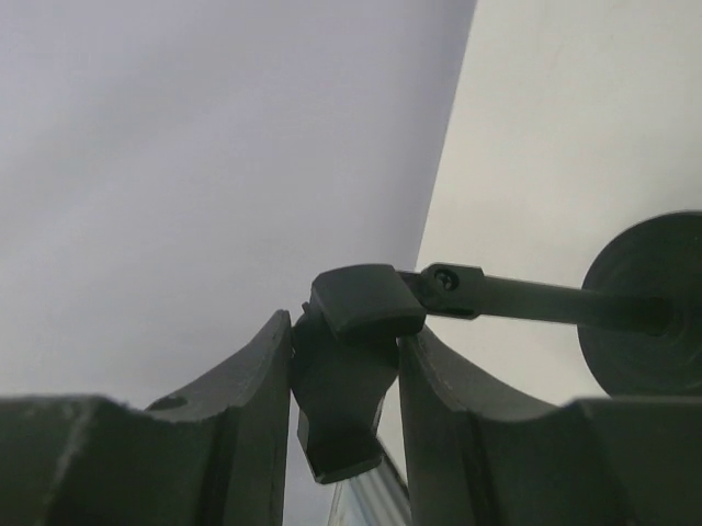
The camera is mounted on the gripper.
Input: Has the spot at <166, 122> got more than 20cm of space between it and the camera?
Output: Yes
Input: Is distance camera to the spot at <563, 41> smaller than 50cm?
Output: Yes
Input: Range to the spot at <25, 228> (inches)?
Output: 17.7in
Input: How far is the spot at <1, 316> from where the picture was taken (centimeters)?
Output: 46.6cm
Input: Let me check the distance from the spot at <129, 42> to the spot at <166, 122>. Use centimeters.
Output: 8.2cm
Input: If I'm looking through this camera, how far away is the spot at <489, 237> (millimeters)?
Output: 379mm
